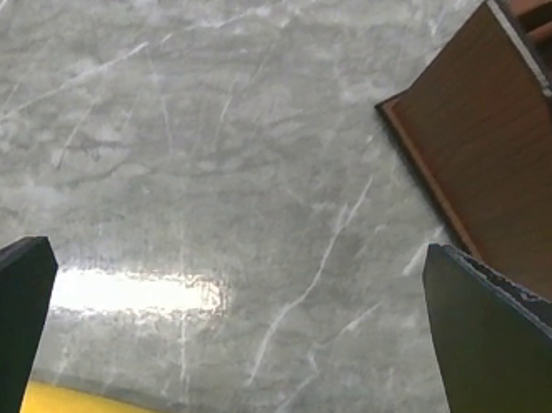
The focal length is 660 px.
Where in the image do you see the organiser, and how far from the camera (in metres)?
(514,165), 0.285 metres

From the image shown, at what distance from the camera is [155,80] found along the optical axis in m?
0.370

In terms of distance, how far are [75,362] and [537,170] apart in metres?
0.238

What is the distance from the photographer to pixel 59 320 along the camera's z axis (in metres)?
0.336

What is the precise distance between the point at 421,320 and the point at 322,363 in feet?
0.196

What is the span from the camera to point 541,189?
0.276m

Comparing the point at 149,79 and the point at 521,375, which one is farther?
the point at 149,79

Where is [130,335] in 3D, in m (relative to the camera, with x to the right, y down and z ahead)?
(-0.075, 0.067, 0.339)

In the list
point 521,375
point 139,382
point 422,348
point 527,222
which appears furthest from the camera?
point 422,348

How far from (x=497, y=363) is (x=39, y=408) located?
0.254 m

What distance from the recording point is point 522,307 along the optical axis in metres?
0.103

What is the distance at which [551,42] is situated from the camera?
14.20 inches

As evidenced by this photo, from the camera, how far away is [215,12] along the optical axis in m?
0.384

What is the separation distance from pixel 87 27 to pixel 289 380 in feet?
0.748

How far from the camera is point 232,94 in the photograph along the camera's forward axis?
1.228ft

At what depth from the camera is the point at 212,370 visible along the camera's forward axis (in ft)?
1.118

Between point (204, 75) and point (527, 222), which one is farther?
point (204, 75)

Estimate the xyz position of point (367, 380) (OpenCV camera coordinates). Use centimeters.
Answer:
(4.8, 9.2, 35.0)
